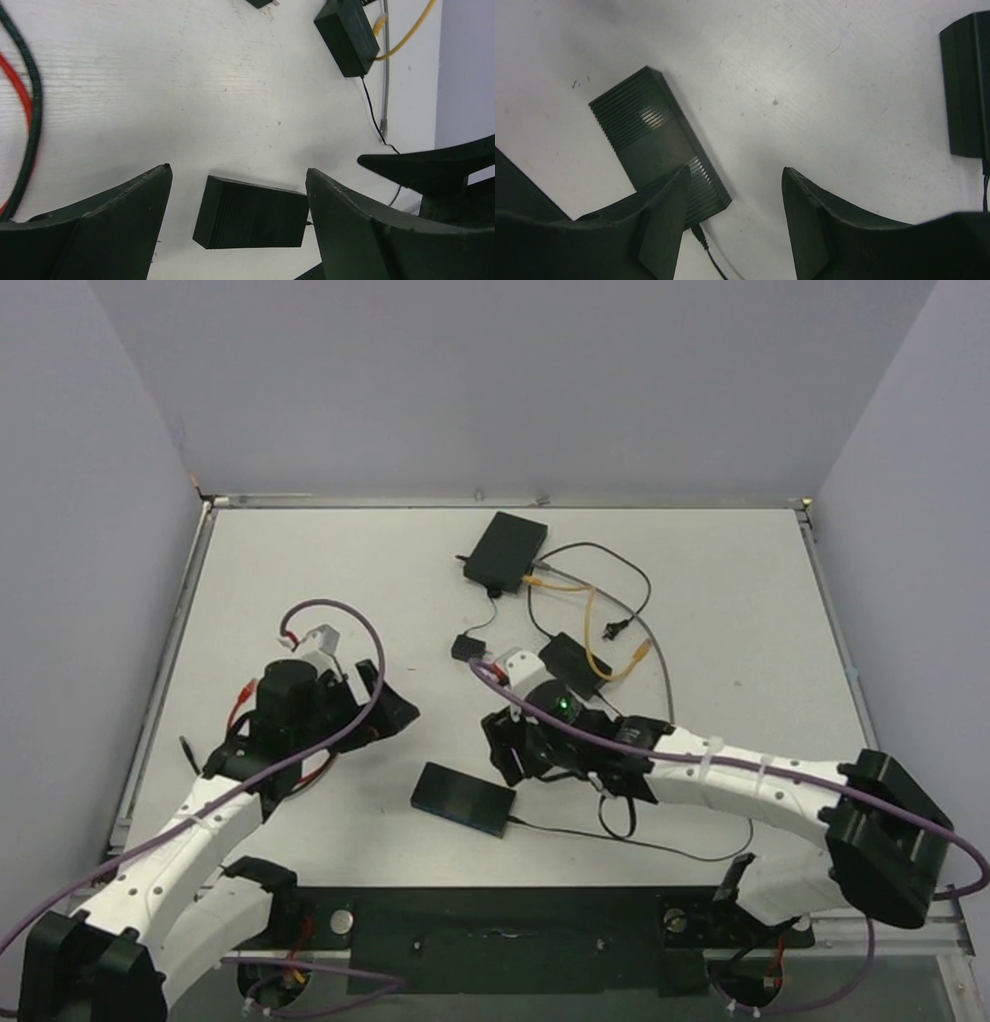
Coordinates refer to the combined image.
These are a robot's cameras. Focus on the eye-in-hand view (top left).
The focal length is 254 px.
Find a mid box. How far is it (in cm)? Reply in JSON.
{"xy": [346, 35], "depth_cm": 32.5}
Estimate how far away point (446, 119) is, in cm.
66.3
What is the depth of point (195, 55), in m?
0.240
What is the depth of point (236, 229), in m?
0.252
